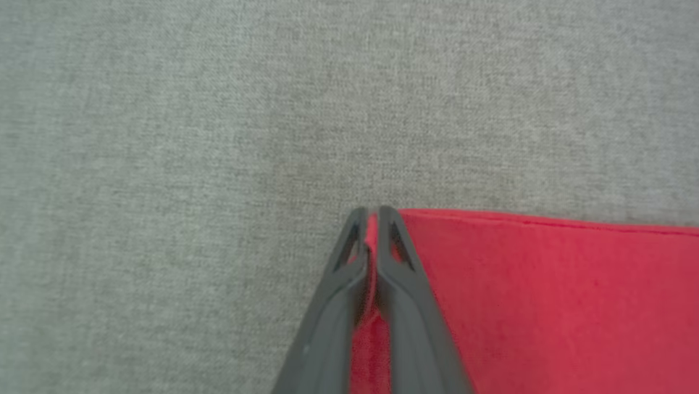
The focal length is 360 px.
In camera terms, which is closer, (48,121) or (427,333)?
(427,333)

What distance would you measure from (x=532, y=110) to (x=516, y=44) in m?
0.02

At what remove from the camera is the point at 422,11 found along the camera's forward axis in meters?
0.10

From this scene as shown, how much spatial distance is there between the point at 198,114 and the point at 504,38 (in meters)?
0.09

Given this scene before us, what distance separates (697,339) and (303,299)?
0.10 metres

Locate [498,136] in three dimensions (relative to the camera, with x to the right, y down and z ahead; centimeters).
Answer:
(4.2, -1.7, 9.6)

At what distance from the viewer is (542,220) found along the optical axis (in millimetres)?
93

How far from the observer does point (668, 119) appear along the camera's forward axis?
0.306ft

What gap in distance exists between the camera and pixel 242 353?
95 millimetres

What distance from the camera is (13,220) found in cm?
10.9

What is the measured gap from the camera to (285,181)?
0.10 meters

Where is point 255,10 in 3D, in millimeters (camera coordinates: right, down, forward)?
(-30, -59, 110)

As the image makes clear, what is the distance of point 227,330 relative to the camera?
97 millimetres

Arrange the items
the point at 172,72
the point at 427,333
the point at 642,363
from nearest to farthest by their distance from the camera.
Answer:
the point at 427,333
the point at 642,363
the point at 172,72

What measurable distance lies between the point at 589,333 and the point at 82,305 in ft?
0.45

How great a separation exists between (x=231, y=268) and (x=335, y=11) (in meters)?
0.08

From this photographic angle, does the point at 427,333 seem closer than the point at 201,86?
Yes

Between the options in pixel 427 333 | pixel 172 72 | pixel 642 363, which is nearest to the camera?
pixel 427 333

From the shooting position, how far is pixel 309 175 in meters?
0.10

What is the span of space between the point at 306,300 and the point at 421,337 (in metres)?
0.04

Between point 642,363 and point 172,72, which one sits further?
point 172,72

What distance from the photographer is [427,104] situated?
100 millimetres

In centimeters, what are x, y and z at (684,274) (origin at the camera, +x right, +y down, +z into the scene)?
(8.9, 2.1, 8.8)
